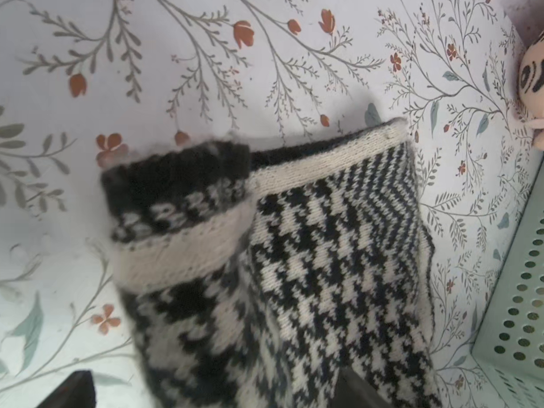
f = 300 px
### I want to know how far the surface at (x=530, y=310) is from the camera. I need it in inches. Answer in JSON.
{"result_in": 14.0}

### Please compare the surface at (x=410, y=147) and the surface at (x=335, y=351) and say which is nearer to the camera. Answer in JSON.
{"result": "surface at (x=335, y=351)"}

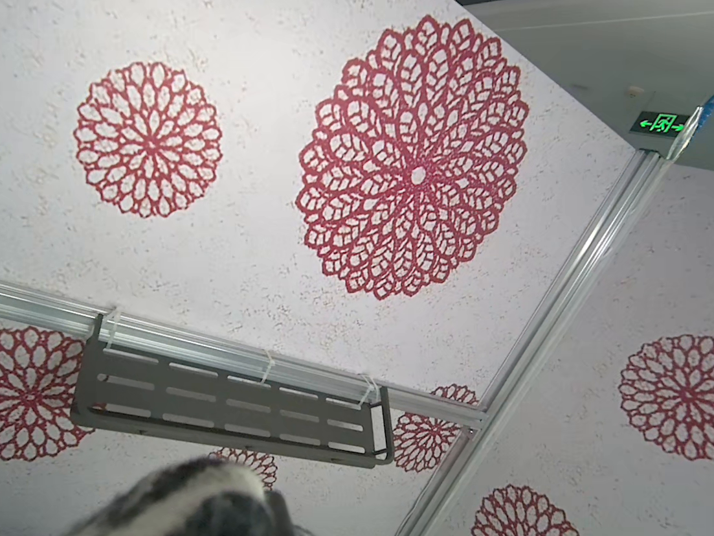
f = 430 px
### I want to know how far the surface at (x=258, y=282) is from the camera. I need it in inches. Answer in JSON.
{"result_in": 24.0}

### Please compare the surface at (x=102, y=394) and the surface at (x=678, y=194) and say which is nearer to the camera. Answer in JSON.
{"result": "surface at (x=102, y=394)"}

